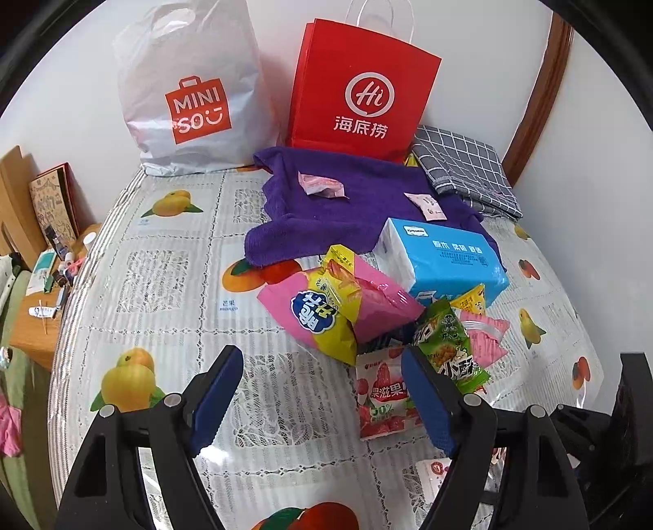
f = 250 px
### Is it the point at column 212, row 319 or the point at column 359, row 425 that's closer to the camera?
The point at column 359, row 425.

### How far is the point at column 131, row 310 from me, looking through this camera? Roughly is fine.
Around 19 cm.

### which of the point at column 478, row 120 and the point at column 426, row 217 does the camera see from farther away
The point at column 478, row 120.

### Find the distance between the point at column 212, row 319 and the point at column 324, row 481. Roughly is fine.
Around 16 cm.

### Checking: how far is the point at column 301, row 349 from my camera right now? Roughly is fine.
Around 21 cm.

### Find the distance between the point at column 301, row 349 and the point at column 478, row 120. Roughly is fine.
Around 73 cm.

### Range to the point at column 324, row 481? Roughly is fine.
Around 14 cm.

